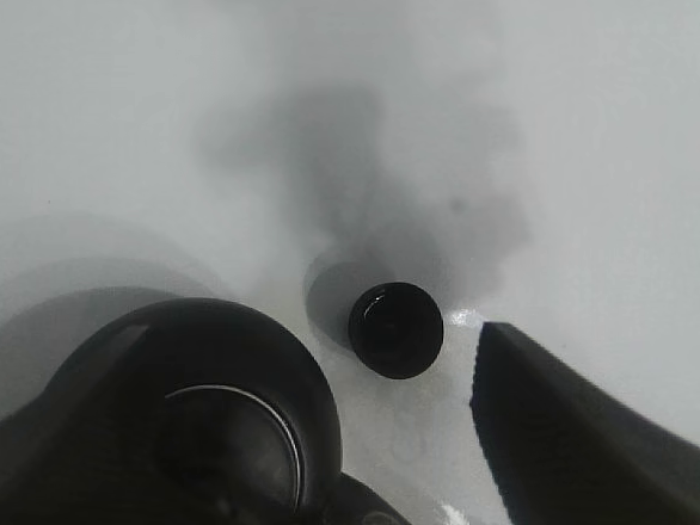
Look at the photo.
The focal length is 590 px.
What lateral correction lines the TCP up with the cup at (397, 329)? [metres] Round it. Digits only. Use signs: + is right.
0.05
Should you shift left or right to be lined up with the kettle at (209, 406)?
left
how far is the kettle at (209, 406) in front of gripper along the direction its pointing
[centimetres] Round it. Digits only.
10
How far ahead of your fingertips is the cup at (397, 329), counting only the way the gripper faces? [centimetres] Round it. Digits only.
20
